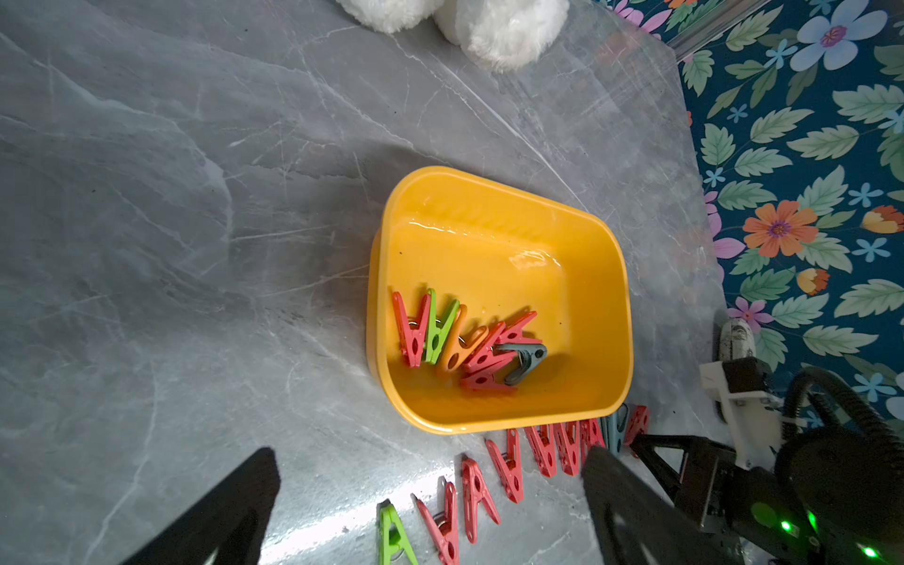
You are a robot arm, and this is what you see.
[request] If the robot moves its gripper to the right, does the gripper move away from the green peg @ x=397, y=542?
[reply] Yes.
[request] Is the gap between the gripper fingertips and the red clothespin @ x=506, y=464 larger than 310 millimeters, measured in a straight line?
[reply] No.
